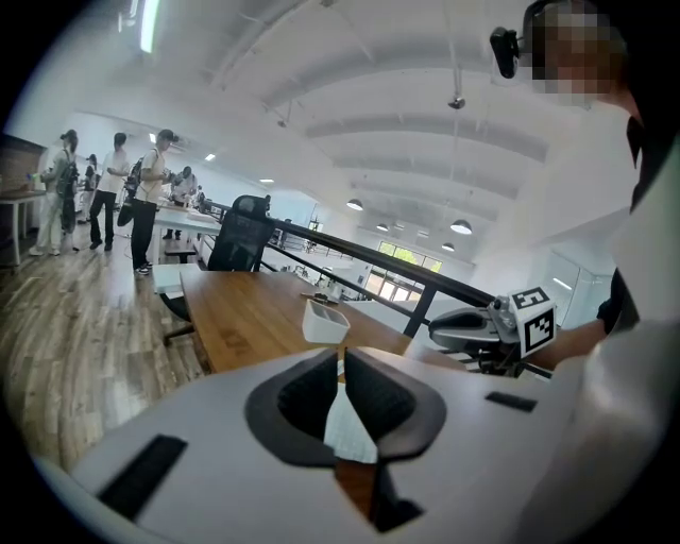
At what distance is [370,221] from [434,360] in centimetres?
542.3

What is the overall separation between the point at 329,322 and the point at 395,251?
555.0cm

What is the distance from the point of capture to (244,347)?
0.975 feet

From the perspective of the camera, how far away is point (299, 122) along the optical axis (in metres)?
3.18

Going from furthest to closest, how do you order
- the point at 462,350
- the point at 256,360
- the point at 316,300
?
the point at 316,300, the point at 256,360, the point at 462,350

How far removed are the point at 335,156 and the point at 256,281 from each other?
5172mm

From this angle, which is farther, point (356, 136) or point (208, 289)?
point (356, 136)

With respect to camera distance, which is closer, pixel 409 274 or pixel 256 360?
pixel 256 360

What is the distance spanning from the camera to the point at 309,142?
3.83 meters

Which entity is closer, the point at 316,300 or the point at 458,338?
the point at 458,338

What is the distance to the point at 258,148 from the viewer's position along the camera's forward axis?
10.187 feet

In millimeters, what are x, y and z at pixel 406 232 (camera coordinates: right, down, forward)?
(2328, -1285, 5224)

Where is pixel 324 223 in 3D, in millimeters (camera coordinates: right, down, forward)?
(-497, -1555, 5313)

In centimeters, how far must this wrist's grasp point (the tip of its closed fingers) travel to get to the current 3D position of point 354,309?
64.3

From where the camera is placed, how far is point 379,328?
62.1 cm

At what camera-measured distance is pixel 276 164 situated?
143.63 inches

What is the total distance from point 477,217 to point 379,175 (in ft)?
10.74

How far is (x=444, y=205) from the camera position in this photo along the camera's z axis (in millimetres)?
4077

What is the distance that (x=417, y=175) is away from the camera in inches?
144.94

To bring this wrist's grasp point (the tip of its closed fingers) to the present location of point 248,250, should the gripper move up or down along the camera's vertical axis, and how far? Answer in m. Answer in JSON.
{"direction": "up", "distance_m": 0.191}

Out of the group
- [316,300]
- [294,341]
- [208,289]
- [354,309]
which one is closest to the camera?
[294,341]

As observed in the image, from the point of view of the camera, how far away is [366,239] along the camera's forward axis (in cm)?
552.0

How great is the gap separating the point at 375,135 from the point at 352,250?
3717 mm

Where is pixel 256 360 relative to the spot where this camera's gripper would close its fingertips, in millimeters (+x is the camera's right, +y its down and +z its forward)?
(-177, 134, 169)

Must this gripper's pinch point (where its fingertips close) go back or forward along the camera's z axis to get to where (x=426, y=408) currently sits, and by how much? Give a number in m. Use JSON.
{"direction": "back", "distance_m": 0.060}

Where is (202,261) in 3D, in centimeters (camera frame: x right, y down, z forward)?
(-224.6, -11.9, 215.7)

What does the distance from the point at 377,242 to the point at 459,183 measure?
3.12m
